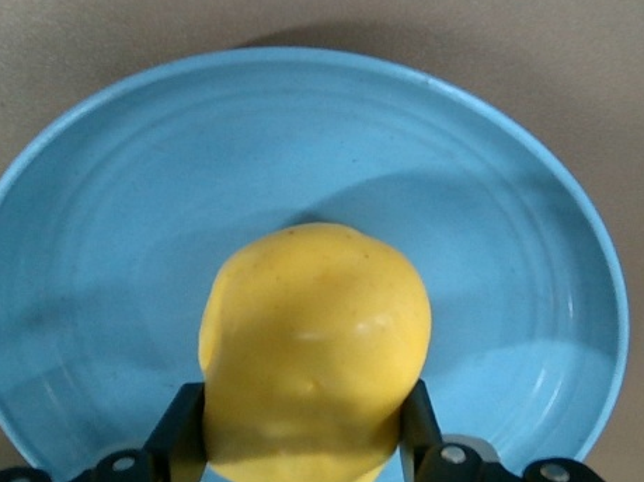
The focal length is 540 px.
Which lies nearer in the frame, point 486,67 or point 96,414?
point 486,67

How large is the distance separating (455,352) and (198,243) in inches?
3.65

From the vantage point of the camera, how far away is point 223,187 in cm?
16.2

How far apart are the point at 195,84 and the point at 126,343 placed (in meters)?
0.09

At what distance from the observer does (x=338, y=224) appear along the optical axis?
0.507ft

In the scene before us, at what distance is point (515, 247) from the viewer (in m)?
0.16

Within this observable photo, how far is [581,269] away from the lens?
6.19 inches

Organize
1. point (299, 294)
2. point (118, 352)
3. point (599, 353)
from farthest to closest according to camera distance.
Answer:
point (118, 352), point (599, 353), point (299, 294)

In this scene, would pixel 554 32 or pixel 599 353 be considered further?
pixel 599 353

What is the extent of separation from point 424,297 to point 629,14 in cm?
9.4

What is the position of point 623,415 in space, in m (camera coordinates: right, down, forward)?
(0.113, 0.065, 0.202)

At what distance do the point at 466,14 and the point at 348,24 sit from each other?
3.2 cm

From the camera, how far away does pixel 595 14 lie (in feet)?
0.45

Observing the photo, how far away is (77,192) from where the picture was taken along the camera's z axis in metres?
0.16

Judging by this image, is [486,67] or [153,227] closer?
[486,67]

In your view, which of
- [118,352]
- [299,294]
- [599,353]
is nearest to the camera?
[299,294]

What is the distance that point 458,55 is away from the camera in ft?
0.48

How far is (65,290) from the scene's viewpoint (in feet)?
0.58

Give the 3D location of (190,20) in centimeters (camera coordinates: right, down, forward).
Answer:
(-3.6, -6.0, 14.5)

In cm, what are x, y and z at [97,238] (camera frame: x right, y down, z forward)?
(-6.9, -0.1, 16.9)

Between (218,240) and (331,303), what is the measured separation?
0.05 meters

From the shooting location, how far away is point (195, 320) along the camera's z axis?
18.6 centimetres

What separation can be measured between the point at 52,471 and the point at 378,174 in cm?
15.1
